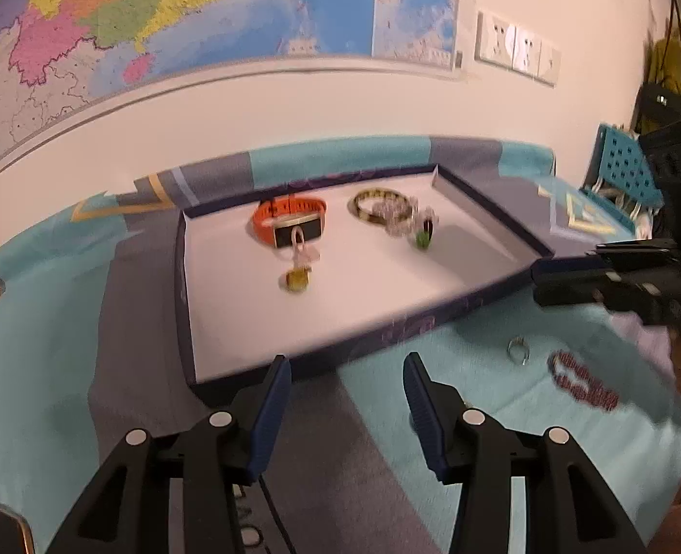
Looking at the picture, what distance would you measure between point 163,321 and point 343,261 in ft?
0.490

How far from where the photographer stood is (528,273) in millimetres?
210

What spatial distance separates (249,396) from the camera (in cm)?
8.8

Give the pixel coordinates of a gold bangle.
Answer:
(377,203)

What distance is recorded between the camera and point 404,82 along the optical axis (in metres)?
0.336

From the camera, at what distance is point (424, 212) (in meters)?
0.299

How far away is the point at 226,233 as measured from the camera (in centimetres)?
26.6

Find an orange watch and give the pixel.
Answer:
[290, 217]

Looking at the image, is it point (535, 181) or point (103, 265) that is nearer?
point (103, 265)

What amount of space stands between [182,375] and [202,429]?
0.112 metres

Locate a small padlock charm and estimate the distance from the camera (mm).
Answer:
[297,277], 214 mm

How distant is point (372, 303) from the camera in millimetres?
212

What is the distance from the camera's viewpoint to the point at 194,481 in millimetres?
50

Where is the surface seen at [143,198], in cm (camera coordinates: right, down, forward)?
(-22.9, -9.2, 28.3)

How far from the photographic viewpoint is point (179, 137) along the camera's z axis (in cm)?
27.9

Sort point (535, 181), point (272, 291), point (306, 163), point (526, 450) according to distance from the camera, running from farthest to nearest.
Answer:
point (535, 181) > point (306, 163) > point (272, 291) > point (526, 450)

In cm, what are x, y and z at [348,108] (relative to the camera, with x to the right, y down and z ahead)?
(0.9, -21.5, 33.6)

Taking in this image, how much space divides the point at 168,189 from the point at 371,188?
23.2 centimetres

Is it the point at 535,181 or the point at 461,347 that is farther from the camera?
the point at 535,181

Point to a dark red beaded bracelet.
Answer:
(583, 380)

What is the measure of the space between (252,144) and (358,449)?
1.083 ft

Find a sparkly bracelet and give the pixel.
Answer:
(399, 217)

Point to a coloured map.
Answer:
[149,25]
